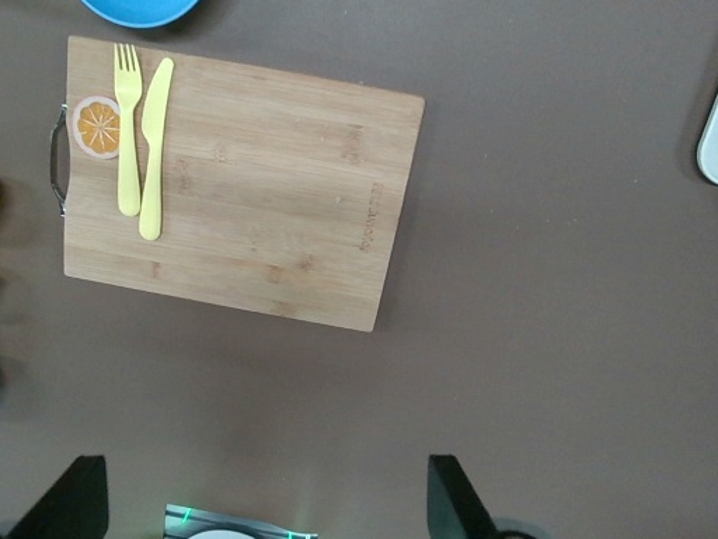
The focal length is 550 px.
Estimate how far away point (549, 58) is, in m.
0.48
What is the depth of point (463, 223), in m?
0.53
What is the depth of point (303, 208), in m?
0.53
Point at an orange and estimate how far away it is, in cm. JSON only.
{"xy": [97, 115], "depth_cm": 50.8}
